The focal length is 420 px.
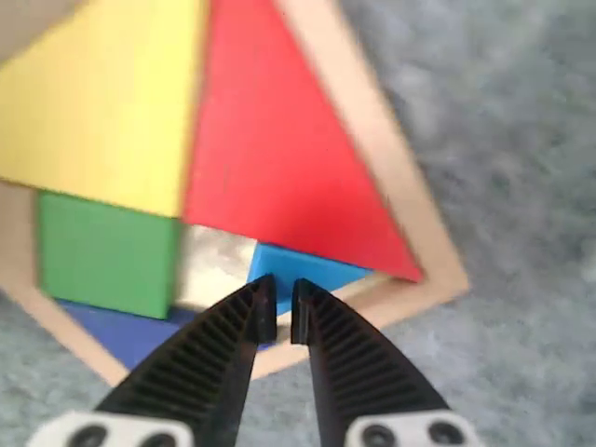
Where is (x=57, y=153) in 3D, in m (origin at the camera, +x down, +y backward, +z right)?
(-0.017, -0.103, -0.061)

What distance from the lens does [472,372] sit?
0.151 m

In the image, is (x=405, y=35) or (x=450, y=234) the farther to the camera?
(x=450, y=234)

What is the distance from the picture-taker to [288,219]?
0.368 feet

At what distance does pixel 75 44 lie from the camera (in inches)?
3.61

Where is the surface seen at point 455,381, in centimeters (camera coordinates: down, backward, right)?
(5.7, -15.2, 5.4)

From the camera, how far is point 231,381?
0.090 m

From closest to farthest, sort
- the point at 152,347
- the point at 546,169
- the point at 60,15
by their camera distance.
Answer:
the point at 60,15 → the point at 546,169 → the point at 152,347

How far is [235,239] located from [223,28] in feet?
0.190

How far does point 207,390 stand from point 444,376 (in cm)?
9.9

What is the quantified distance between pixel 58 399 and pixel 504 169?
0.175 meters

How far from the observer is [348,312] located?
110mm

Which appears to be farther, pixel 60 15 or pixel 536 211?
pixel 536 211

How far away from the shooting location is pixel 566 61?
10.1cm

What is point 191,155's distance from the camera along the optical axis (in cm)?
10.4

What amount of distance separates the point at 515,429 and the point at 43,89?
0.193 meters

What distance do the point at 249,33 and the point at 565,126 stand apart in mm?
82

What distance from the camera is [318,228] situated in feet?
0.373

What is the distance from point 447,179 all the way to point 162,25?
0.080m

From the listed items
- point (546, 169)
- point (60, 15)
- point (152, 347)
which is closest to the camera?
point (60, 15)

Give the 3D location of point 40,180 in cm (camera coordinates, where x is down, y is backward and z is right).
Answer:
(-1.1, -10.6, -6.7)

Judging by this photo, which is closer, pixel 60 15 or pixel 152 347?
pixel 60 15

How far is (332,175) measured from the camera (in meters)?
0.107
